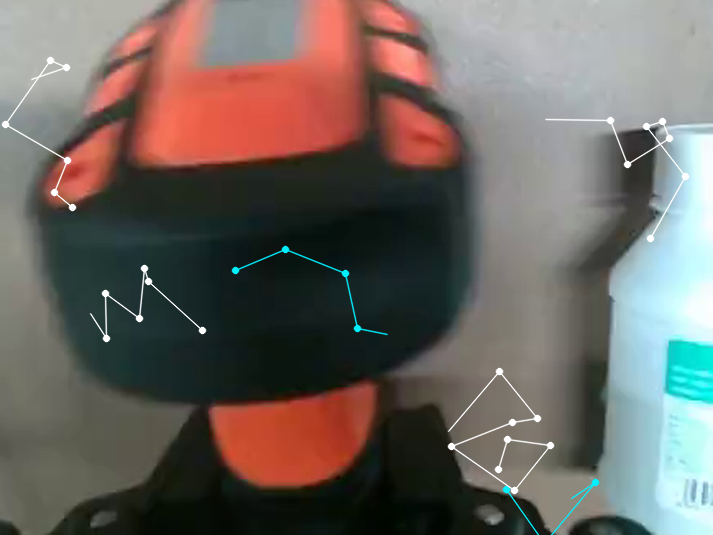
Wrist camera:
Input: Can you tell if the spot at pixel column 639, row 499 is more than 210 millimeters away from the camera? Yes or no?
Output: No.
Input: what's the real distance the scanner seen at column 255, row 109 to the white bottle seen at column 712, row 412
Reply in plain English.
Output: The distance separating the scanner seen at column 255, row 109 and the white bottle seen at column 712, row 412 is roughly 122 millimeters.
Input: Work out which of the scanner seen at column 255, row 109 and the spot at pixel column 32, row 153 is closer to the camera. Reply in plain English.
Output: The scanner seen at column 255, row 109 and the spot at pixel column 32, row 153 differ in depth, and the closer of them is the scanner seen at column 255, row 109.
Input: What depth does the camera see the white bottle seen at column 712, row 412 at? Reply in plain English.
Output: Measured from the camera, the white bottle seen at column 712, row 412 is 143 millimeters away.
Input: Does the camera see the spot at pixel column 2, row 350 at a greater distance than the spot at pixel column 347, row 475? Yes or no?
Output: Yes.
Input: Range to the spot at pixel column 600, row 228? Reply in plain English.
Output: By my estimate, the spot at pixel column 600, row 228 is 173 millimeters from the camera.
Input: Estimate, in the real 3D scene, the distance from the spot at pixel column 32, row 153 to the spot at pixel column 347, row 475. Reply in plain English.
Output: The estimated distance from the spot at pixel column 347, row 475 to the spot at pixel column 32, row 153 is 127 millimeters.
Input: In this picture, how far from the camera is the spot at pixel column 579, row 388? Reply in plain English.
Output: The distance between the lens and the spot at pixel column 579, row 388 is 188 millimeters.
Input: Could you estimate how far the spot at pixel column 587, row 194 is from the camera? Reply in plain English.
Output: The photo places the spot at pixel column 587, row 194 at a depth of 171 millimeters.
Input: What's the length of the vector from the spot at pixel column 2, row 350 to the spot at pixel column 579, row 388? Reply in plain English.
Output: The distance separating the spot at pixel column 2, row 350 and the spot at pixel column 579, row 388 is roughly 172 millimeters.
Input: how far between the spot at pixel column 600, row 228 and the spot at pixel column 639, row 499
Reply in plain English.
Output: The spot at pixel column 600, row 228 and the spot at pixel column 639, row 499 are 70 millimeters apart.
